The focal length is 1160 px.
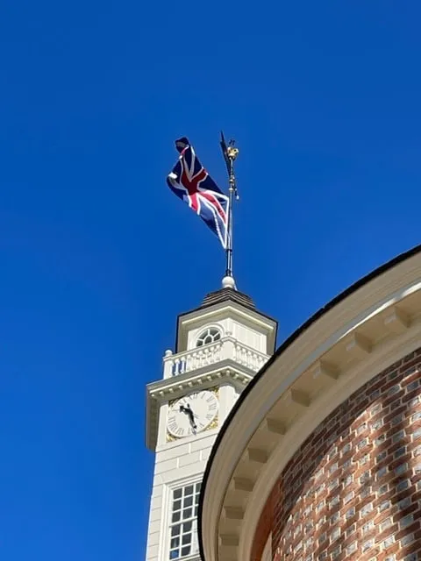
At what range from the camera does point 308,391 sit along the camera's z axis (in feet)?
45.1

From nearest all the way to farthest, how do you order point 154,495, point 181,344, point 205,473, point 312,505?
point 312,505 < point 205,473 < point 154,495 < point 181,344

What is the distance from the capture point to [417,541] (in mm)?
11141

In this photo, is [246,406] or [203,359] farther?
[203,359]

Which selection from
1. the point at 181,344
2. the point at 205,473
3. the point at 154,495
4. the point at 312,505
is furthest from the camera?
the point at 181,344

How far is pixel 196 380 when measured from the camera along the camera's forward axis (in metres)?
36.1

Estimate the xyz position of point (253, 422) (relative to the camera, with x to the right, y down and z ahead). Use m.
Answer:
(0.52, 1.75, 14.27)

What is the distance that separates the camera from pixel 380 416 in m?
12.5

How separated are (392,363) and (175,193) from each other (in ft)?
100

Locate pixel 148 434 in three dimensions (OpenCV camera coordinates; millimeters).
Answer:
(-1951, 4856, 36719)

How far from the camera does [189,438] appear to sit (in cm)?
3462

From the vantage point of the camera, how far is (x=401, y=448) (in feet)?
39.4

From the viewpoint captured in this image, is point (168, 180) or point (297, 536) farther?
point (168, 180)

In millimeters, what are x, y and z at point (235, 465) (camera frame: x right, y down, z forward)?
(313, 2309, 14555)

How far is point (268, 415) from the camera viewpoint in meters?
14.1

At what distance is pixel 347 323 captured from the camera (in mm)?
13328

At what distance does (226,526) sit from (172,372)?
22594mm

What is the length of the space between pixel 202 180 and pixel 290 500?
31.1m

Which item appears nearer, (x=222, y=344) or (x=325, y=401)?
(x=325, y=401)

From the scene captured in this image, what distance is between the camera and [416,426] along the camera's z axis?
12023mm

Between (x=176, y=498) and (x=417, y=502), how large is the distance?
2224 cm

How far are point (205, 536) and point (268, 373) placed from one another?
281cm

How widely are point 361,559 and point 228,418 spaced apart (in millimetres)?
3386
